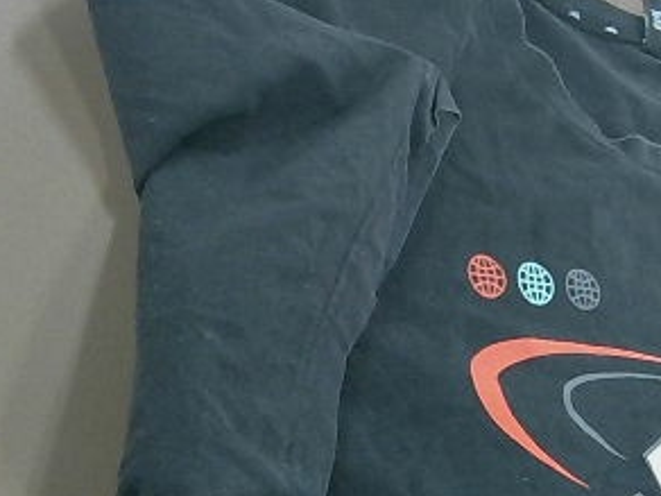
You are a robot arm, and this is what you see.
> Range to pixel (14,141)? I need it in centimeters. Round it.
About 34cm from the camera.
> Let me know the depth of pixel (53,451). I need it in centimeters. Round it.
Maybe 30cm.
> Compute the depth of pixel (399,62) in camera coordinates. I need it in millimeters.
It's about 401mm away.
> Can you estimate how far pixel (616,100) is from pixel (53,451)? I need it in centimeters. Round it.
Somewhere around 30cm.
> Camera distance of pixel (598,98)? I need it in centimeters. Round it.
Close to 47cm.
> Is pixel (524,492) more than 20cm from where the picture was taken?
Yes.
